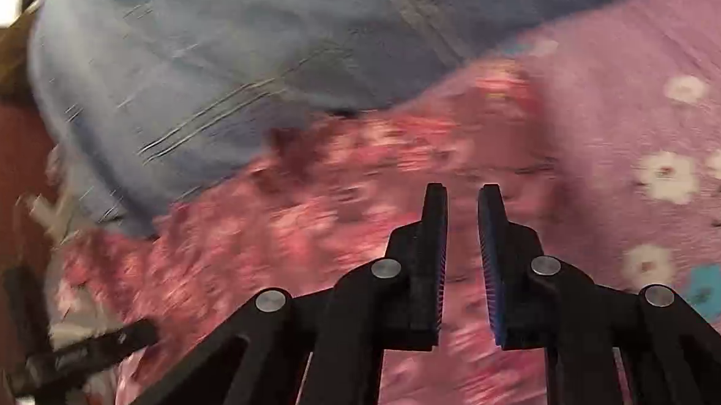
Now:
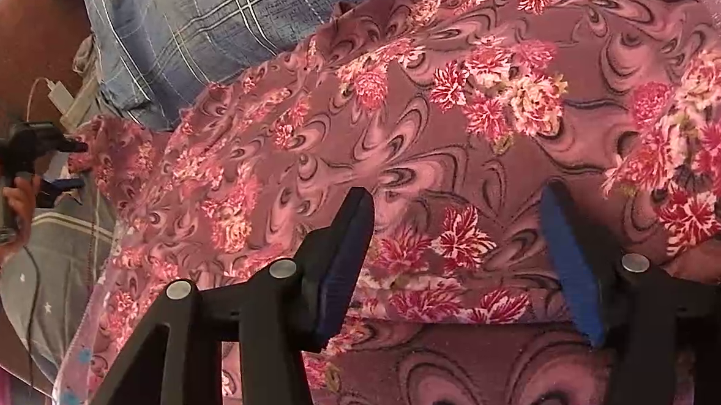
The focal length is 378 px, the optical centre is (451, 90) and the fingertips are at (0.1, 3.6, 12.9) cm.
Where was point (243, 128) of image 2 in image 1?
[213, 255]
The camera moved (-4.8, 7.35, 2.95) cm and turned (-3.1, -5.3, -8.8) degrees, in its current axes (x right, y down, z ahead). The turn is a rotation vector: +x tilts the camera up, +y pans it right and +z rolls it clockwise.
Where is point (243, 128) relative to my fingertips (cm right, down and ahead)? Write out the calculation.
In image 1: (213, 255)
Lens distortion: too large to triangulate
Depth ≈ 26.0 cm
Right of the camera ≈ -16.1 cm
Down from the camera ≈ 2.9 cm
From the fingertips = (right, down, depth) − fingertips = (-16.1, 2.9, 26.0) − (0.1, 3.6, 12.9) = (-16.2, -0.7, 13.1) cm
Between the fingers? no
